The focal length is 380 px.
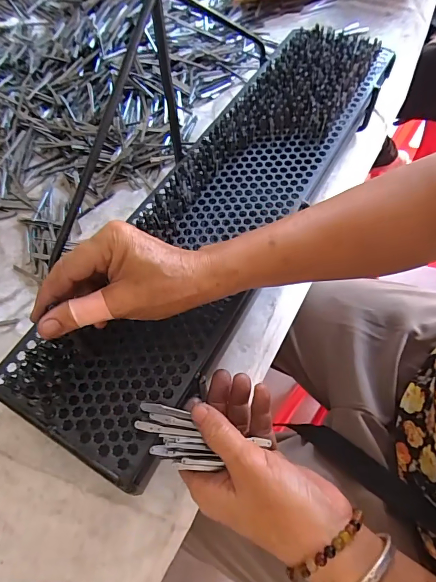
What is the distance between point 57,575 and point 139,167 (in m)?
0.443

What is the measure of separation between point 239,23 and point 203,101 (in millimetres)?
228

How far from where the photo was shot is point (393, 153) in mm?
1050

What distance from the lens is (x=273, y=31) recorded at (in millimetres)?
686

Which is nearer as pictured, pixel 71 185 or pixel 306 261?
pixel 306 261

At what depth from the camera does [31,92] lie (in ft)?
1.874

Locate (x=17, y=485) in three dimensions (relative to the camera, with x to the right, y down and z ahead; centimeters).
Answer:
(-17.3, 16.7, 31.2)

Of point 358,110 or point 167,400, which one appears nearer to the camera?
point 167,400

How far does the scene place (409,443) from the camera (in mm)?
349

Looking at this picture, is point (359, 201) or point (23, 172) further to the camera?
point (23, 172)

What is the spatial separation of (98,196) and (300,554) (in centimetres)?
43.2

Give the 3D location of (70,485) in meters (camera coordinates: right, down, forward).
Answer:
(-0.124, 0.164, 0.309)

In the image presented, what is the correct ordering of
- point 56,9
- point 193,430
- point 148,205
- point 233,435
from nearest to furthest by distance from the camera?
point 233,435
point 193,430
point 148,205
point 56,9

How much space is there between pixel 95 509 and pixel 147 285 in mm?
196

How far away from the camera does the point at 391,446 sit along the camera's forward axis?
379 millimetres

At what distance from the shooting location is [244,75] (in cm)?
60.9

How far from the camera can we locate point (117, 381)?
296mm

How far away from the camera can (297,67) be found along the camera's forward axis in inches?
19.05

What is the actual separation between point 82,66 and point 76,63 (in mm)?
15

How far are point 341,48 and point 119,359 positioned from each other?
0.479m

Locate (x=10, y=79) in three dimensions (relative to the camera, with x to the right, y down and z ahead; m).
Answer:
(-0.330, -0.336, 0.596)

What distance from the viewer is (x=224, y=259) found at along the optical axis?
0.277 meters

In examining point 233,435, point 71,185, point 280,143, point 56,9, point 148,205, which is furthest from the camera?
point 56,9
